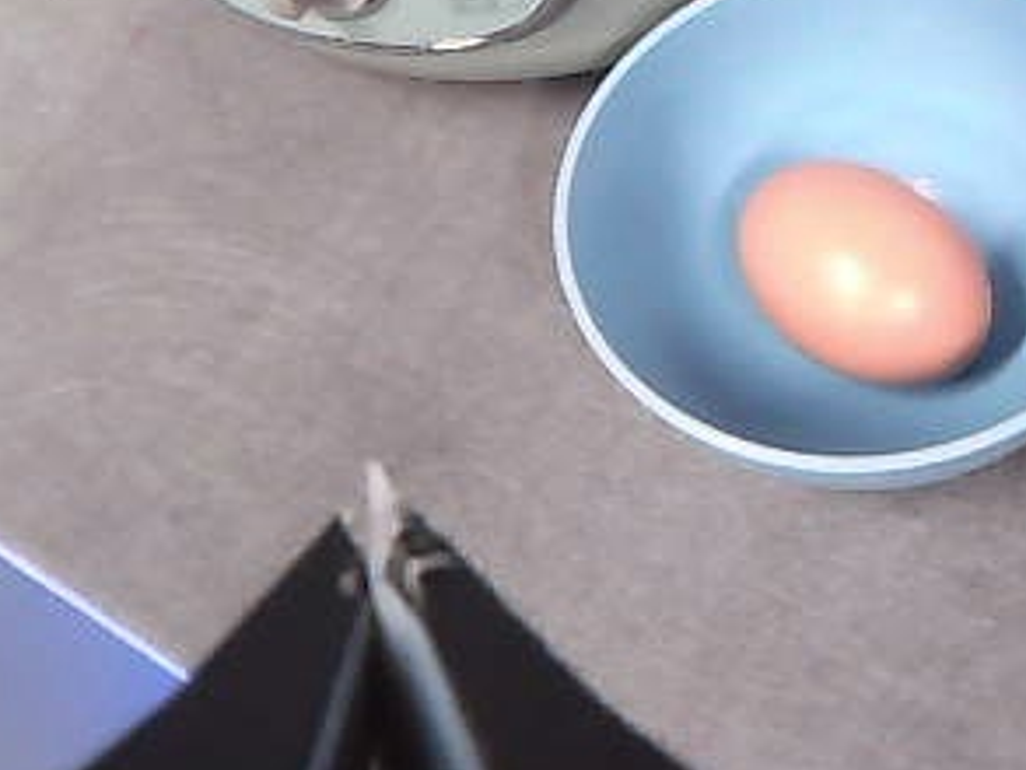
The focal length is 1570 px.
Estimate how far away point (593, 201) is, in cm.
35.0
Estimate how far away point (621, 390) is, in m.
0.376
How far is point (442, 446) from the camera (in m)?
0.384
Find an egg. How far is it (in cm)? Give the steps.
Location: (863, 267)
Opposite edges: (749, 198), (979, 351)
Span in pixels = sqrt((979 - 749)**2 + (351 - 198)**2) = 276 px
Real span ~ 5.8 cm
Distance from the camera = focal length * real span / span in pixels = 1570 * 5.8 / 276 = 33.0 cm
